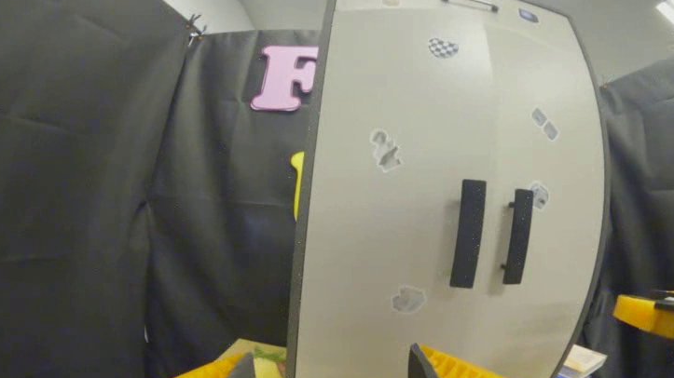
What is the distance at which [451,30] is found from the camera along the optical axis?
14.89 inches

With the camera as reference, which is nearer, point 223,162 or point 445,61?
point 445,61

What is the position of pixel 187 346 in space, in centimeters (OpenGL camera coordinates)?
(-58.0, -69.6, -90.3)

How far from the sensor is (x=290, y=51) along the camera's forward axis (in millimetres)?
1057

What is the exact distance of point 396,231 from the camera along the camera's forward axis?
37.1 cm

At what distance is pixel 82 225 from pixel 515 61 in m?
1.122

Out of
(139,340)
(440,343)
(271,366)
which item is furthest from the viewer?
(139,340)

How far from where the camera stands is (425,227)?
0.365 metres

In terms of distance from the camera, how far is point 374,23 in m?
0.398

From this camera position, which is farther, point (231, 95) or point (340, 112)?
point (231, 95)

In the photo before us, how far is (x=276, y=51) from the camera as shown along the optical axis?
1.060m

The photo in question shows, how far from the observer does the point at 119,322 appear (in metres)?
0.721

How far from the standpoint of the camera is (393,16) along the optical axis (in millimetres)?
394

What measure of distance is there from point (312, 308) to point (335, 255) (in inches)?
3.70

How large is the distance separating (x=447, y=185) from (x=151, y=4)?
135.6 cm

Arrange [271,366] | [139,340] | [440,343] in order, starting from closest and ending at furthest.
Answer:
[440,343] → [271,366] → [139,340]

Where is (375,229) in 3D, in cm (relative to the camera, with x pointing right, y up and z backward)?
(4.9, -5.9, -37.5)

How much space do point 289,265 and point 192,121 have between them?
0.706m

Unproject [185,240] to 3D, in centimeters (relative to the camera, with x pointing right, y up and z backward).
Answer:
(-54.4, -20.6, -95.3)

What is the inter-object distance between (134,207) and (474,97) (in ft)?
3.502

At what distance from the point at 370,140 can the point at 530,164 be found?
23.1 centimetres

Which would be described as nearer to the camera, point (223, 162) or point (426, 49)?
point (426, 49)

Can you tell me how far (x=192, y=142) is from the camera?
994 millimetres
